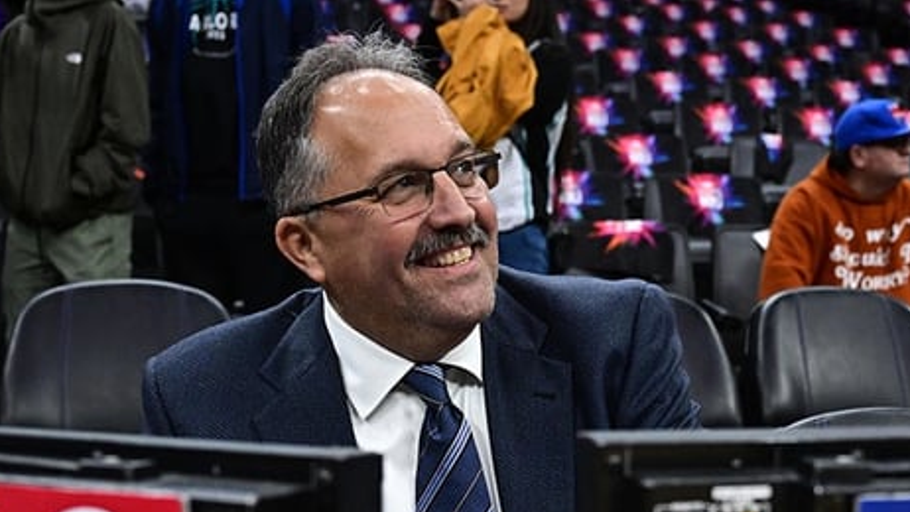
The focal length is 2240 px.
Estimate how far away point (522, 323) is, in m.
1.924
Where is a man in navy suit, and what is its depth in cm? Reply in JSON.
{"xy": [404, 314], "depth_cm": 187.8}
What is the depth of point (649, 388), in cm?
190.4
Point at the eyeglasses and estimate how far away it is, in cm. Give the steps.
Position in the image: (420, 188)
Edges: (284, 215), (497, 170)
Span in pixels = √((497 − 284)² + (215 − 170)²) = 218 px
Real span ≈ 18.0 cm
Depth = focal length × real span / span in pixels = 2240 × 18.0 / 218 = 185.0 cm
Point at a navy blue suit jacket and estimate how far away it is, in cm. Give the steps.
Position in the image: (526, 406)
Edges: (144, 379), (696, 426)
Span in pixels = √((696 − 144)² + (426 − 379)²) = 554 px
Real span ≈ 46.2 cm
Depth = focal length × real span / span in pixels = 2240 × 46.2 / 554 = 186.8 cm
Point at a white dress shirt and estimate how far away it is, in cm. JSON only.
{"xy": [398, 497], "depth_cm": 183.3}
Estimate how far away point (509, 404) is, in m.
1.864
